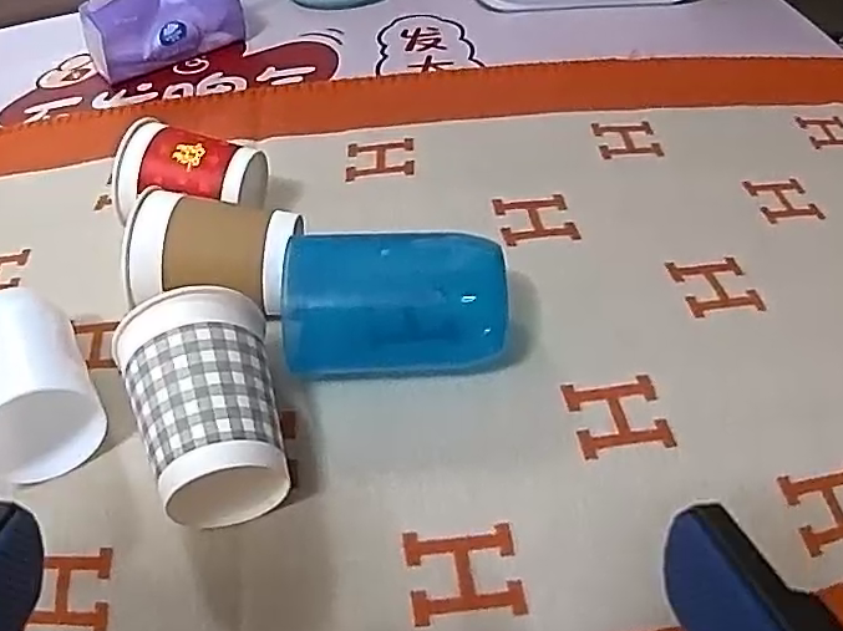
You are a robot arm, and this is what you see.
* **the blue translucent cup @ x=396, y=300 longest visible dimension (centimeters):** 10.1
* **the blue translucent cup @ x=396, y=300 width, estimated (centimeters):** 6.5
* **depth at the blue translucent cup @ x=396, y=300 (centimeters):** 33.9
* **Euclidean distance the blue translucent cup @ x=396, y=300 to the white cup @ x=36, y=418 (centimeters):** 17.1
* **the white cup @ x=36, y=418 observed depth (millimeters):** 317
